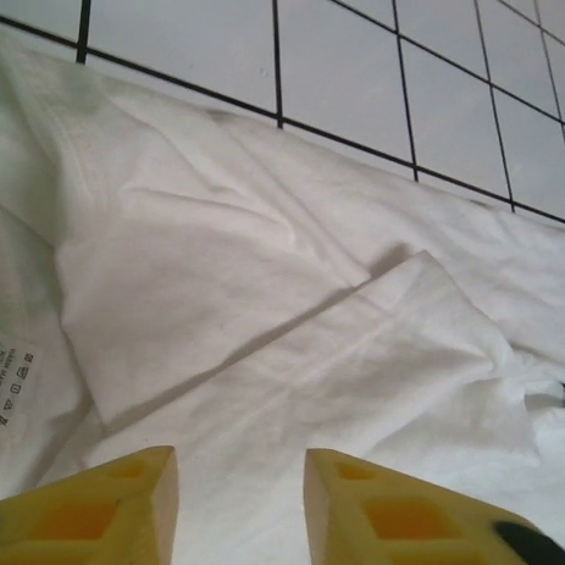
From the look of it, the fabric at pixel 272,298 is 8.5 in from the camera.
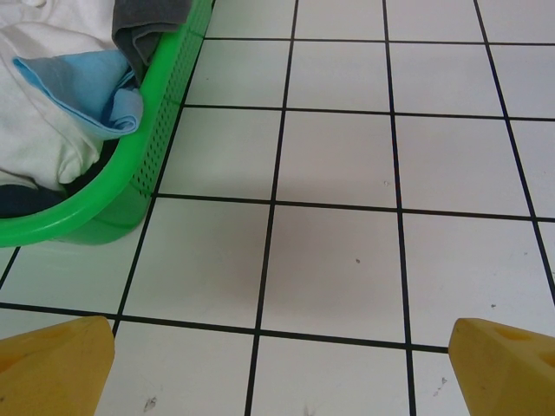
From the look of it, the dark grey cloth at pixel 141,21 is 7.5 in from the camera.
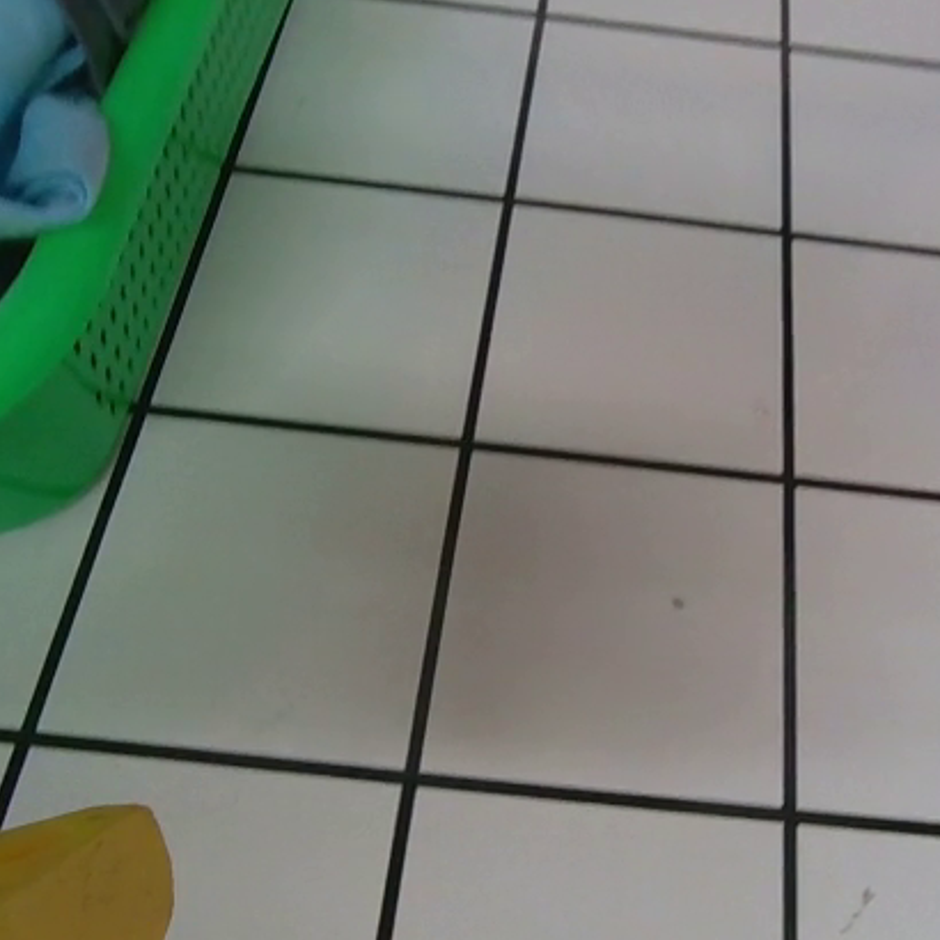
From the look of it, the dark garment at pixel 104,1 is 7.5 in from the camera.
